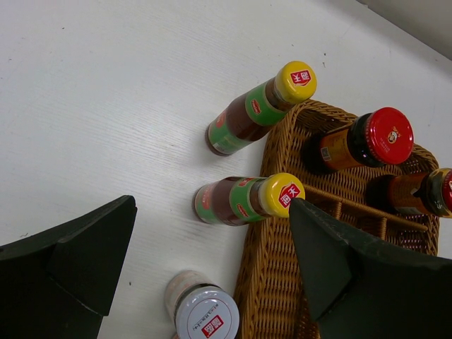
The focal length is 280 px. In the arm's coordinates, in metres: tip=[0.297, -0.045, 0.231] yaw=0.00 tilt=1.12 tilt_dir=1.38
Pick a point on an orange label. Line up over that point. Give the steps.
Orange label: pixel (336, 155)
Where the gripper would land: (154, 216)
Error right in the image ≈ 0.217 m
Error up in the image ≈ 0.080 m
Image right, in the arm's axes = (cos(yaw), sin(yaw)) = (cos(0.00), sin(0.00)) = (1.000, 0.000)
Image up, in the arm's axes = (-sin(yaw), cos(yaw)) = (0.000, 1.000)
Move = error right × image right + error up × image up = 0.217 × (1.000, 0.000) + 0.080 × (0.000, 1.000) = (0.217, 0.080) m
Goal = tip + move = (0.297, -0.045) + (0.217, 0.080) = (0.514, 0.035) m
Distance to move = √(0.217² + 0.080²) = 0.231 m
Lined up to begin with (within 0.02 m)? 0.231 ≥ 0.02, so no
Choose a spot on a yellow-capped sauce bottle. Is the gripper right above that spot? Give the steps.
Yellow-capped sauce bottle: pixel (248, 118)
Where the gripper would land: (154, 216)
Error right in the image ≈ 0.069 m
Error up in the image ≈ 0.093 m
Image right, in the arm's axes = (cos(yaw), sin(yaw)) = (cos(0.00), sin(0.00)) = (1.000, 0.000)
Image up, in the arm's axes = (-sin(yaw), cos(yaw)) = (0.000, 1.000)
Move = error right × image right + error up × image up = 0.069 × (1.000, 0.000) + 0.093 × (0.000, 1.000) = (0.069, 0.093) m
Goal = tip + move = (0.297, -0.045) + (0.069, 0.093) = (0.366, 0.048) m
Distance to move = √(0.069² + 0.093²) = 0.116 m
Lined up (within 0.02 m)? 0.116 ≥ 0.02, so no
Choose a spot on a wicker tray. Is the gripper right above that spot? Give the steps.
Wicker tray: pixel (269, 296)
Where the gripper would land: (154, 216)
Error right in the image ≈ 0.159 m
Error up in the image ≈ -0.105 m
Image right, in the arm's axes = (cos(yaw), sin(yaw)) = (cos(0.00), sin(0.00)) = (1.000, 0.000)
Image up, in the arm's axes = (-sin(yaw), cos(yaw)) = (0.000, 1.000)
Move = error right × image right + error up × image up = 0.159 × (1.000, 0.000) + (-0.105) × (0.000, 1.000) = (0.159, -0.105) m
Goal = tip + move = (0.297, -0.045) + (0.159, -0.105) = (0.456, -0.150) m
Distance to move = √(0.159² + (-0.105)²) = 0.191 m
Lined up (within 0.02 m)? 0.191 ≥ 0.02, so no
